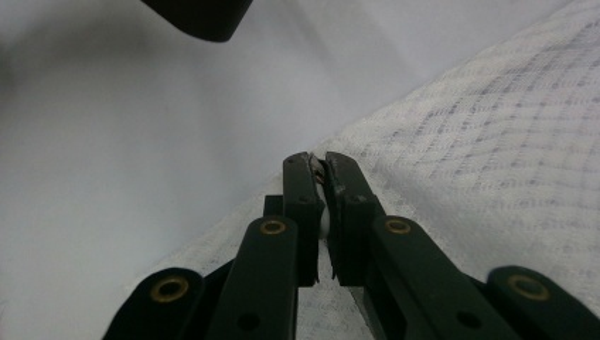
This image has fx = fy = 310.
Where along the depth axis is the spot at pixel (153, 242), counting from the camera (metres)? 0.127 m
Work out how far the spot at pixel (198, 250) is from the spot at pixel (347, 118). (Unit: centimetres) 7.8 cm
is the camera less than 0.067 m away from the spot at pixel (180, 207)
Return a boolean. false
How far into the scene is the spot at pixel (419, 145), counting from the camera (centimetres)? 10.9 cm
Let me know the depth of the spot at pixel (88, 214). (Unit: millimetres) 142 mm
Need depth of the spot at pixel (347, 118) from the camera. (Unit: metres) 0.122 m
